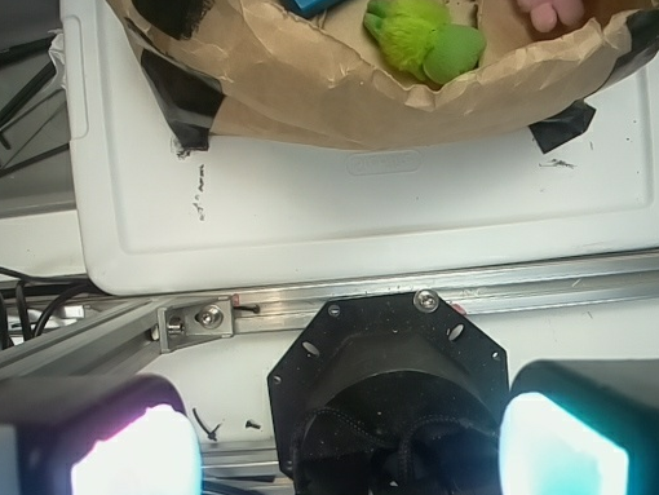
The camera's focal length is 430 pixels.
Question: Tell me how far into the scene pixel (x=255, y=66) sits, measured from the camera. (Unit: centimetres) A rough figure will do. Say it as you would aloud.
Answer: seventeen centimetres

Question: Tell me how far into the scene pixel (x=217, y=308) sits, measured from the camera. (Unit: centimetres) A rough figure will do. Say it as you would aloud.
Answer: twenty-nine centimetres

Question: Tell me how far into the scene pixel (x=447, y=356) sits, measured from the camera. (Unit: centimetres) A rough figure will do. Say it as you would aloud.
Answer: twenty-seven centimetres

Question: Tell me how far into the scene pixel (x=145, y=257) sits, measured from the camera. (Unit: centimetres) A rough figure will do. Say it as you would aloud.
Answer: thirty centimetres

